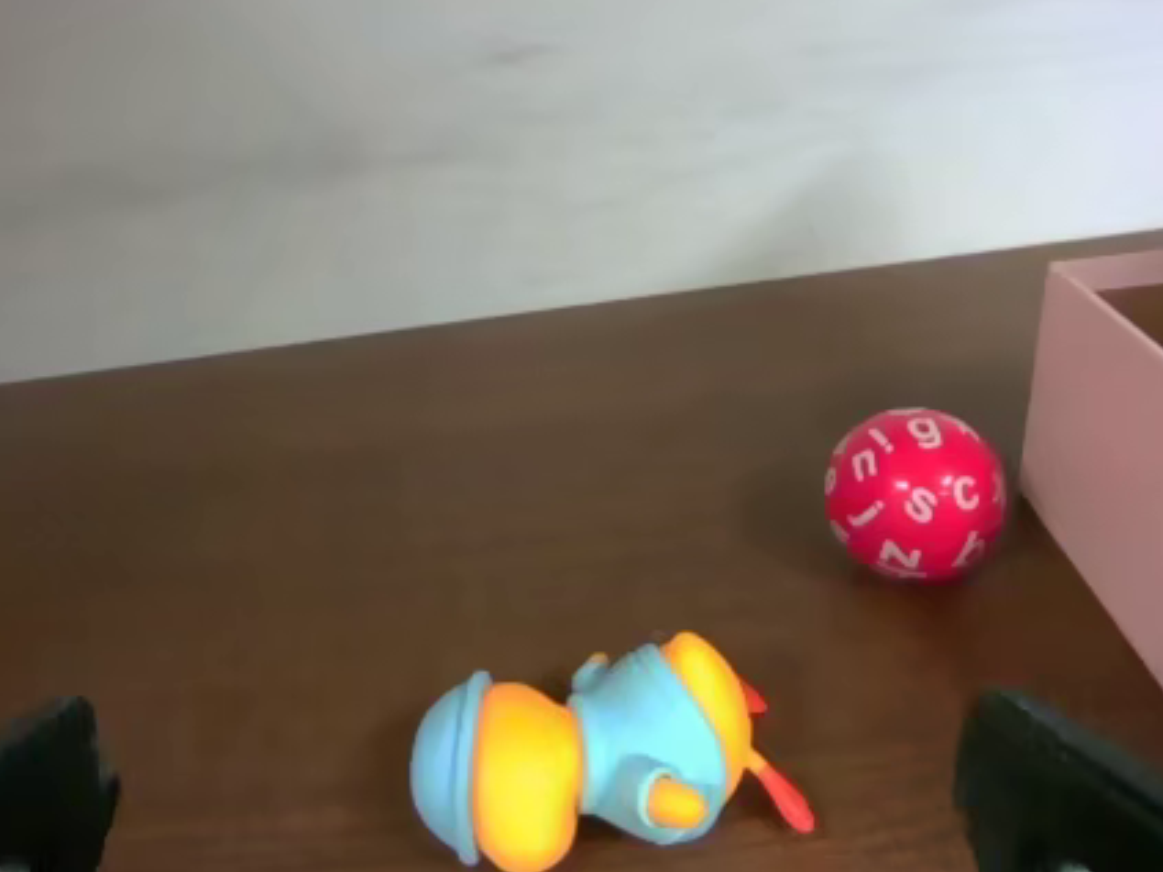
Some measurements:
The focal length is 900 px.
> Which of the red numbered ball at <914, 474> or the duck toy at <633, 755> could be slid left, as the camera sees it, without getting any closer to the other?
The duck toy
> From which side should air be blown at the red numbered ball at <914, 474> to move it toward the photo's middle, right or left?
Right
